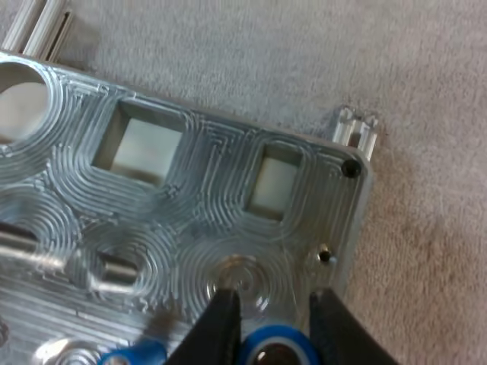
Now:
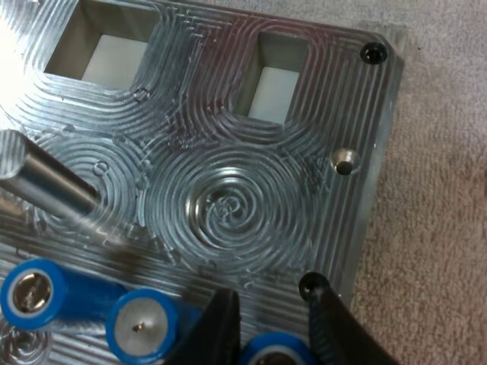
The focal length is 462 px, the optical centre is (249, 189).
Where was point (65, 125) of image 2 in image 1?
[111, 212]
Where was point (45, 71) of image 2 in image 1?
[91, 164]
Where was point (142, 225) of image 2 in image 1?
[175, 297]
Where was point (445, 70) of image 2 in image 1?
[405, 155]
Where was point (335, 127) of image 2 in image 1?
[319, 226]
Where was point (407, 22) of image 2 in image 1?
[379, 109]
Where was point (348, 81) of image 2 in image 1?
[331, 190]
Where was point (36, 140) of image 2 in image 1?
[88, 223]
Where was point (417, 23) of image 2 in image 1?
[387, 111]
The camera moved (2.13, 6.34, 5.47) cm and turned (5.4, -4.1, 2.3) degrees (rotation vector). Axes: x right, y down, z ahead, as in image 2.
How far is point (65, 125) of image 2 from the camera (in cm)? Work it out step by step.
Same point in image 1: (111, 212)
Lens distortion: small
With the camera's turn undone = (111, 212) rotated by (-5.4, 4.1, -2.3) degrees = (147, 260)
Parallax in y = 260 - 125 = 135 px
Pixels from centre = 260 - 189 = 71 px
Depth = (focal length * move down - pixels from centre * move ahead) / parallax = (462 * 6.34 - 71 * 5.47) / 135 = (2929.08 - 388.37) / 135 = 2540.71 / 135 = 18.8 cm
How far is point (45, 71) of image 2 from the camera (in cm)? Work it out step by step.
Same point in image 1: (91, 164)
Lens distortion: small
With the camera's turn undone = (91, 164) rotated by (-5.4, 4.1, -2.3) degrees = (127, 213)
Parallax in y = 213 - 71 = 142 px
Pixels from centre = 213 - 189 = 24 px
Depth = (focal length * move down - pixels from centre * move ahead) / parallax = (462 * 6.34 - 24 * 5.47) / 142 = (2929.08 - 131.28) / 142 = 2797.8 / 142 = 19.7 cm
